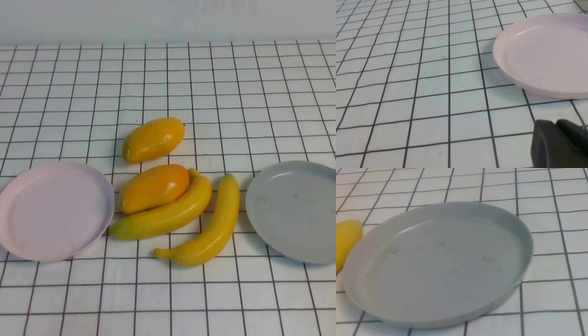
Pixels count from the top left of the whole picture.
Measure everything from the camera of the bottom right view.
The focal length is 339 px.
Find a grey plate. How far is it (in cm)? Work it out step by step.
Position in the image: (439, 265)
Edges: (343, 284), (533, 246)
Apparent span = √((533 - 343)² + (284 - 246)²) = 194 px
Actual span ≈ 17.8 cm
Depth = focal length · actual span / apparent span = 339 · 17.8 / 194 = 31.1 cm
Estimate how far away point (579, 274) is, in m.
0.31
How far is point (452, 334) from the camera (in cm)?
27.4
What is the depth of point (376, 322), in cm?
29.0
